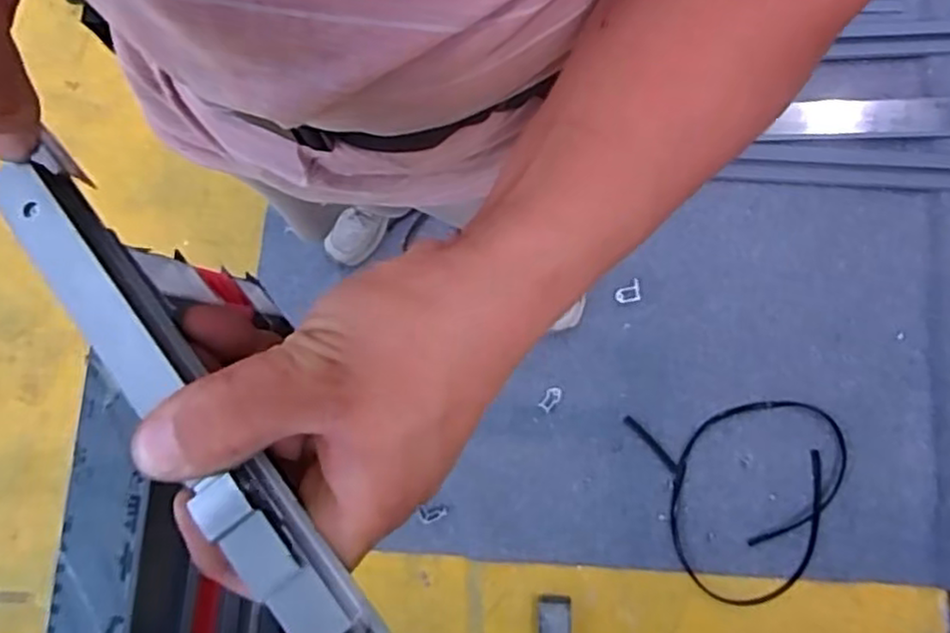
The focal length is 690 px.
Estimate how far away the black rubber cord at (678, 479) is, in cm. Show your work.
Opposite edges: (626, 427), (841, 427)
Real size ≈ 39.8 cm
Apparent size = 841 - 626 = 215 px
Depth = focal length · real size / apparent size = 690 · 39.8 / 215 = 127.7 cm
